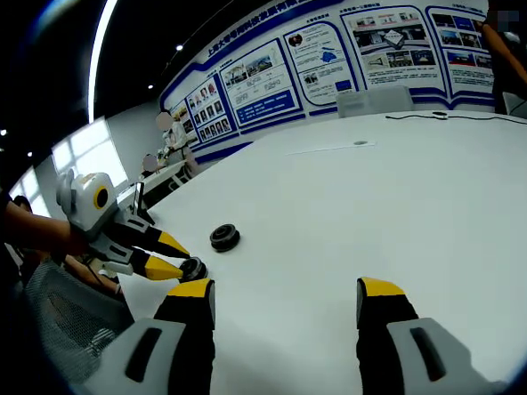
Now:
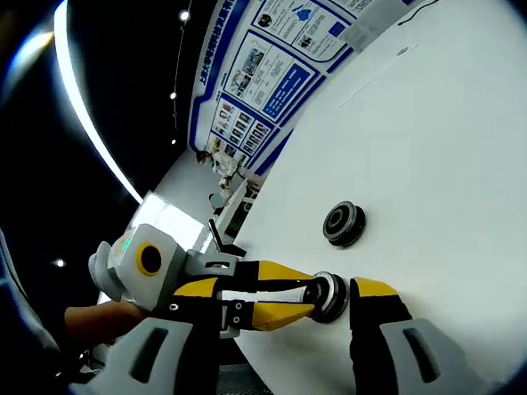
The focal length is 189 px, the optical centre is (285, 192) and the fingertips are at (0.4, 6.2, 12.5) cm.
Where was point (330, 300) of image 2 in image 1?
[194, 273]
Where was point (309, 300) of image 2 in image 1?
[182, 268]
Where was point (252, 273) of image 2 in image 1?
[155, 236]
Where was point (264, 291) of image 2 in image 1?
[158, 253]
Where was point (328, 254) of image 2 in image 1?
[206, 249]
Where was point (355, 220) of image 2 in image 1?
[231, 238]
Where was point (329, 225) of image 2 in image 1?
[215, 233]
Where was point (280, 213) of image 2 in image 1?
[193, 209]
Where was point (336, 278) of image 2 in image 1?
[202, 264]
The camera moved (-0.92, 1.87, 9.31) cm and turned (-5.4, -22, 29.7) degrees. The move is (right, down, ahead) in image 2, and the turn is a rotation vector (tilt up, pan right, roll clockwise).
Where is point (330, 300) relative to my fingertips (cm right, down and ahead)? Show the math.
Same point in image 1: (194, 273)
Lens distortion: too large to triangulate
Estimated depth ~ 11.9 cm
Right of the camera ~ 3.3 cm
Down from the camera ~ 7.9 cm
From the fingertips = (right, down, depth) - fingertips = (3.3, 7.9, 11.9) - (0.4, 6.2, 12.5) = (2.9, 1.7, -0.6) cm
Between the fingers? maybe
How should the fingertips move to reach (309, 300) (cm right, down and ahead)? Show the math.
Same point in image 1: (182, 268)
Lens distortion: too large to triangulate
Estimated depth ~ 13.5 cm
Right of the camera ~ 1.9 cm
Down from the camera ~ 8.8 cm
From the fingertips = (right, down, depth) - fingertips = (1.9, 8.8, 13.5) - (0.4, 6.2, 12.5) = (1.5, 2.6, 1.0) cm
Between the fingers? no
